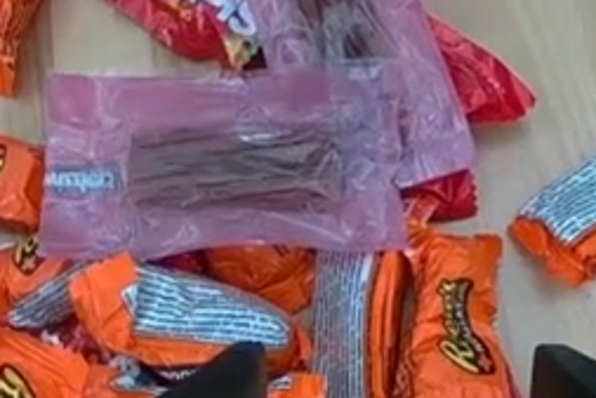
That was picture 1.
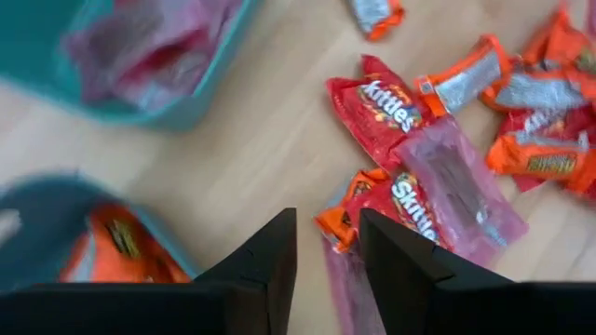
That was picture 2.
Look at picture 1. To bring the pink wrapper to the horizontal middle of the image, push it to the right.
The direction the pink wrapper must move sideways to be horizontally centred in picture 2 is left.
